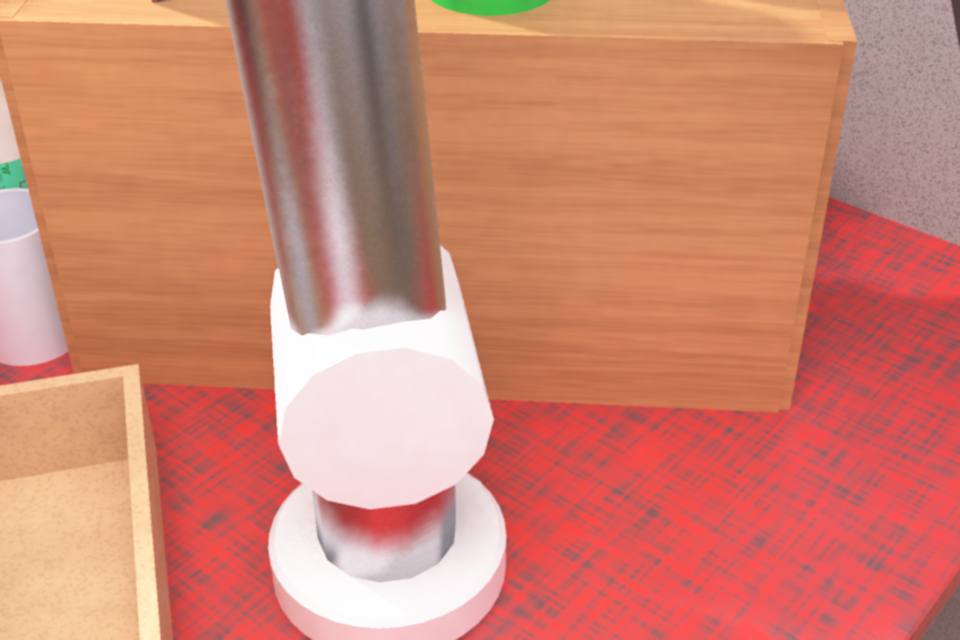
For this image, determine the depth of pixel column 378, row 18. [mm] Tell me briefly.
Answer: About 565 mm.
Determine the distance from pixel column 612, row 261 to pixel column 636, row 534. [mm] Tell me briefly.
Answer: Around 178 mm, point to point.
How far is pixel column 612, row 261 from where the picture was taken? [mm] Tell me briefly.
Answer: Estimated at 871 mm.
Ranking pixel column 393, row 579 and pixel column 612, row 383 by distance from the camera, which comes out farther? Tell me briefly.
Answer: Pixel column 612, row 383, by depth.
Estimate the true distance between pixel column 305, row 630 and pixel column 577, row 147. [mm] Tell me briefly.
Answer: It comes to 335 mm.
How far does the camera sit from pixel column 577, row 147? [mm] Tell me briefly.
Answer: Somewhere near 821 mm.
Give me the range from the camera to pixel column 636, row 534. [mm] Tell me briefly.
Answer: Roughly 846 mm from the viewpoint.
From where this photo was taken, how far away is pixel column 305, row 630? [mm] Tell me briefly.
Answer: Maybe 775 mm.
